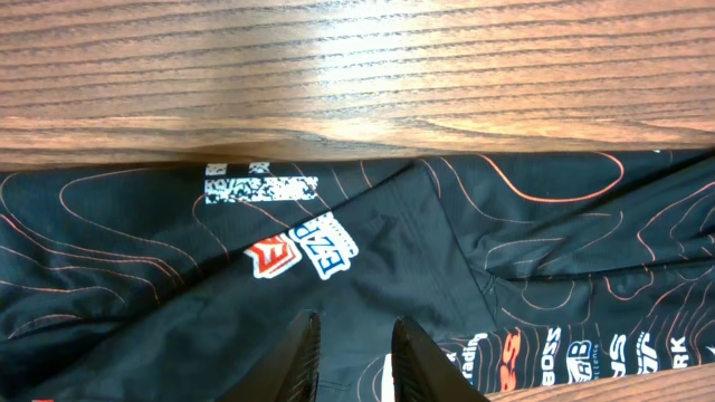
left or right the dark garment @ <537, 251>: right
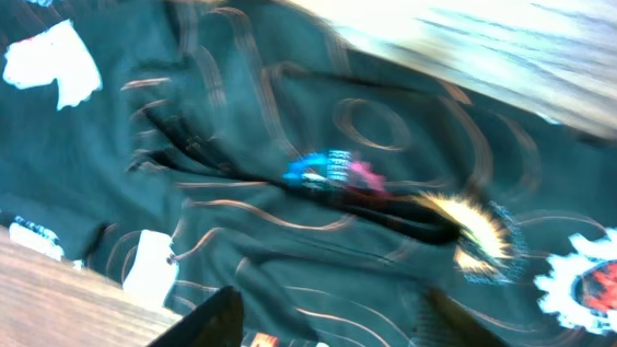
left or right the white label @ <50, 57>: left
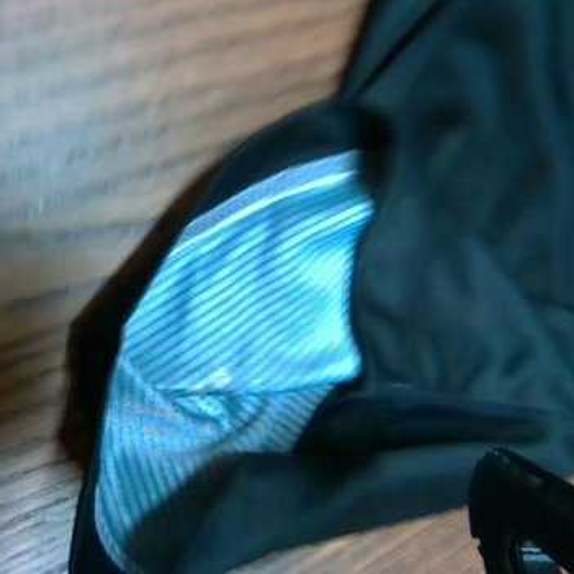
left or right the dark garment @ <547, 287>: right
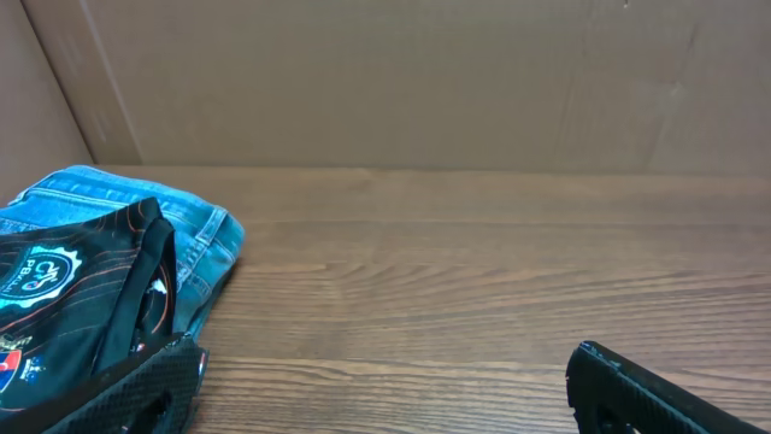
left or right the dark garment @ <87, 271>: left
